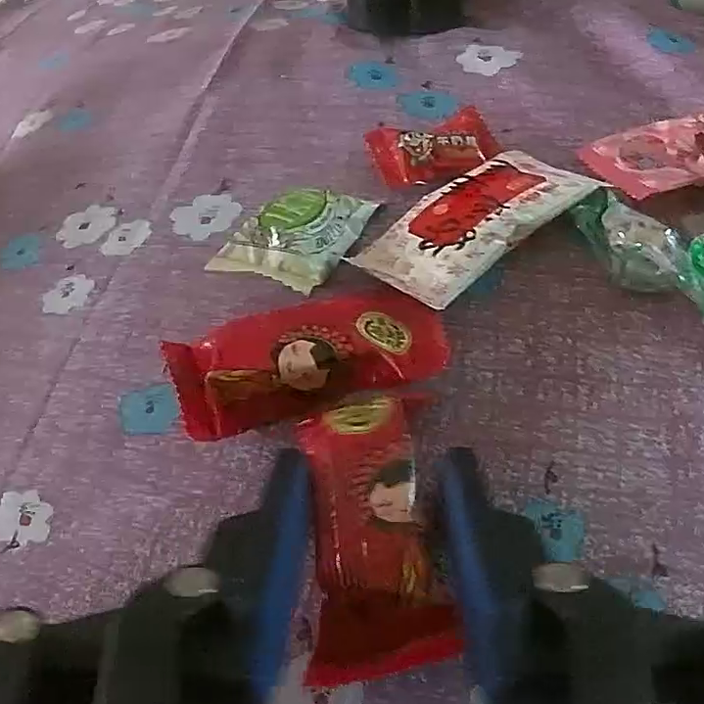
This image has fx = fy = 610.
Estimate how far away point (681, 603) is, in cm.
10.1
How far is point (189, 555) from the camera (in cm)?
12.3
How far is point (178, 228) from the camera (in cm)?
19.6
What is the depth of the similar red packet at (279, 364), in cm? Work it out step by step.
Actual size ~ 6.3 cm
Opposite edges: (178, 392), (439, 321)
Size in the image = sqrt((439 - 178)**2 + (392 - 321)**2) = 270 px
Depth = focal length * actual size / size in the image = 610 * 6.3 / 270 = 14.2 cm
